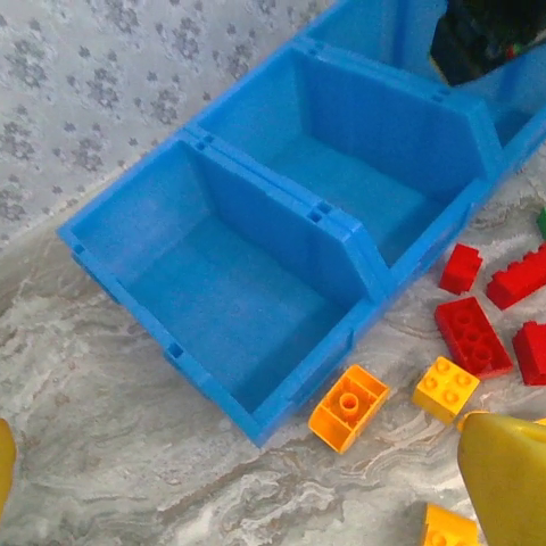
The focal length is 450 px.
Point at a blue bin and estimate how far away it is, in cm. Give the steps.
Position in the image: (265, 233)
Edge pixels: (257, 68), (437, 258)
Apparent span = √((437 - 257)² + (258 - 68)²) = 262 px
Real span ≈ 24.9 cm
Distance = focal length · real span / apparent span = 450 · 24.9 / 262 = 42.8 cm
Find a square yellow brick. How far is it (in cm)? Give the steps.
Position in the image: (445, 387)
Edge pixels: (429, 412), (459, 367)
Apparent span = √((459 - 429)² + (412 - 367)²) = 54 px
Real span ≈ 4.2 cm
Distance = focal length · real span / apparent span = 450 · 4.2 / 54 = 35.0 cm
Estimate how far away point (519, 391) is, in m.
0.343
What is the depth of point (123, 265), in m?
0.454
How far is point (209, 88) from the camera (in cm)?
59.0
